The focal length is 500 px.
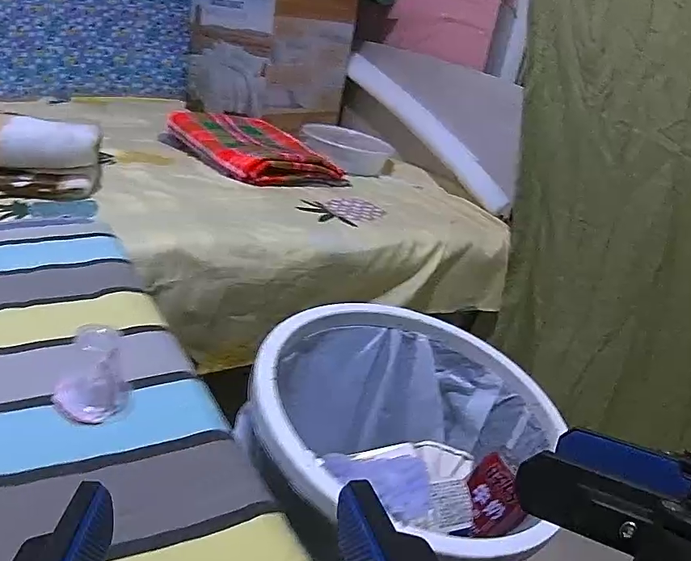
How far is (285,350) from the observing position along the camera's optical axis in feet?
1.14

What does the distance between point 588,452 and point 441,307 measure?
823 millimetres

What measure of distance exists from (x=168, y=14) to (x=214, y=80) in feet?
0.96

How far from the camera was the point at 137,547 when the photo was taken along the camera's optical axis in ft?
0.57

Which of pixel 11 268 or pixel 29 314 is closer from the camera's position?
pixel 29 314

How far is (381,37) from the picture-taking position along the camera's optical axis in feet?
4.66

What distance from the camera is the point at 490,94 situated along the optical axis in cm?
110.6

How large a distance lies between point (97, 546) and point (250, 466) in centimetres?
16.2

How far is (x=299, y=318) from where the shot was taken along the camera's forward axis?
369 millimetres

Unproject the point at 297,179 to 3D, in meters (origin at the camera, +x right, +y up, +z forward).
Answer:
(-0.087, 0.196, 0.955)

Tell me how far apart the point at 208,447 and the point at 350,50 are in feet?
4.36

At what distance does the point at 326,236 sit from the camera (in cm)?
76.3

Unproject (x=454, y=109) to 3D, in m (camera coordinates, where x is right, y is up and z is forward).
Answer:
(0.290, 0.433, 1.197)

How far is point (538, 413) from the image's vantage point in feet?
1.22

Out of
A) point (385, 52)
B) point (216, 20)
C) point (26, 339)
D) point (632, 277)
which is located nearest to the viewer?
point (26, 339)

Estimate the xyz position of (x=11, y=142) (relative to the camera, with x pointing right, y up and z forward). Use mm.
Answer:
(-468, 225, 592)

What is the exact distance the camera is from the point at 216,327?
0.66m

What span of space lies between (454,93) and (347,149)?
0.33 metres

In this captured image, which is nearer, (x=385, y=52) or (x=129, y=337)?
(x=129, y=337)

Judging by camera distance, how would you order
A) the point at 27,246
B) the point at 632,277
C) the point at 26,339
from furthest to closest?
the point at 632,277
the point at 27,246
the point at 26,339

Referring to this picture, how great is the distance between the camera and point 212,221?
0.69m

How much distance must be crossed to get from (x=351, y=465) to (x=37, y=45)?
1.39 meters
